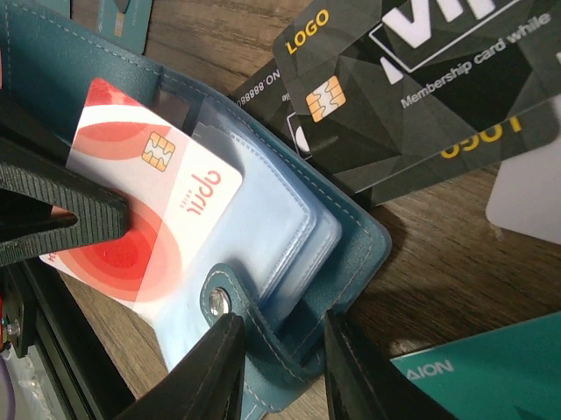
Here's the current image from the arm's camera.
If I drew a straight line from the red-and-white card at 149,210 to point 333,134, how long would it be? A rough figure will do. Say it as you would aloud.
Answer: seven centimetres
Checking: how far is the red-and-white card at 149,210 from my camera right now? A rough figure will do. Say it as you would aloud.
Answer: twelve centimetres
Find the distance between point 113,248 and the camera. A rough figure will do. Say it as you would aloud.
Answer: thirteen centimetres
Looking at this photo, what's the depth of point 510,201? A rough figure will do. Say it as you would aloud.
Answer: seven centimetres
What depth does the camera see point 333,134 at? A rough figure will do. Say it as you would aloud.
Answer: nine centimetres
